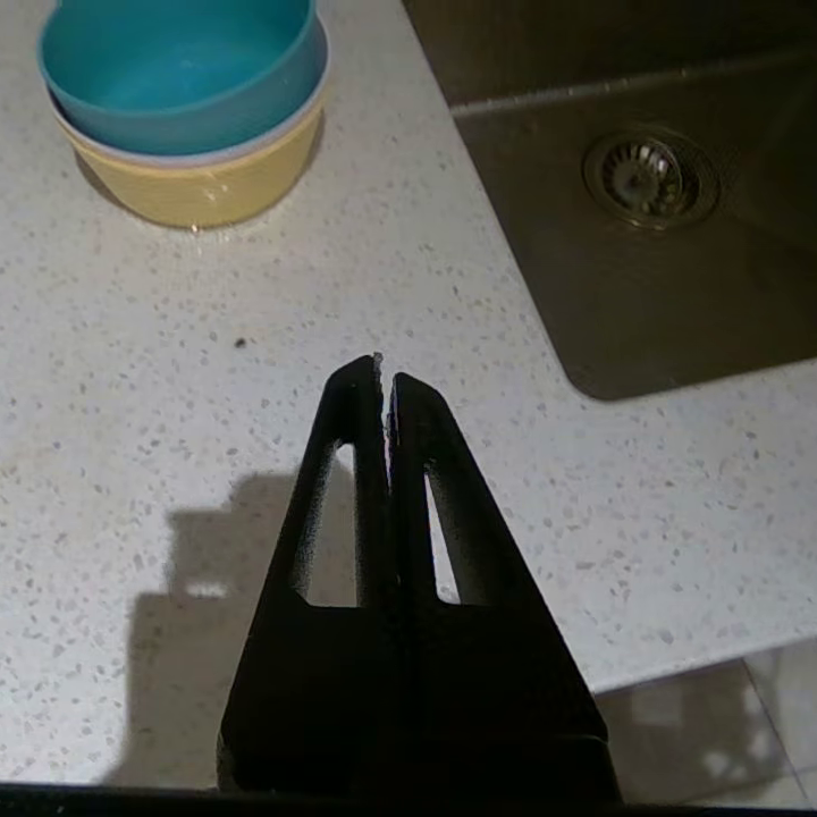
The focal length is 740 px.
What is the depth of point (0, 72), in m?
0.38
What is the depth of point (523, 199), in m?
0.61
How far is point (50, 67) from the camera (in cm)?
28.8
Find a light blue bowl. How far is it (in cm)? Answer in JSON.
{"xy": [180, 75], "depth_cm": 34.1}
